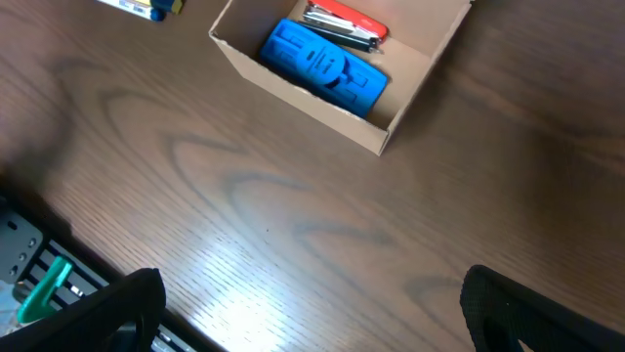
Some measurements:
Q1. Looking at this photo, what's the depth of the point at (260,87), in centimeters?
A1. about 38 cm

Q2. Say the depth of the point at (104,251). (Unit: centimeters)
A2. about 38 cm

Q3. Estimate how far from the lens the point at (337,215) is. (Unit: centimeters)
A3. about 35 cm

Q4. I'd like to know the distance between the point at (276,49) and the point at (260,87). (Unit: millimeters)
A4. about 49 mm

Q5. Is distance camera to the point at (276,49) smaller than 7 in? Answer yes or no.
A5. no

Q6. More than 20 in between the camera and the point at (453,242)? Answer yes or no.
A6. no

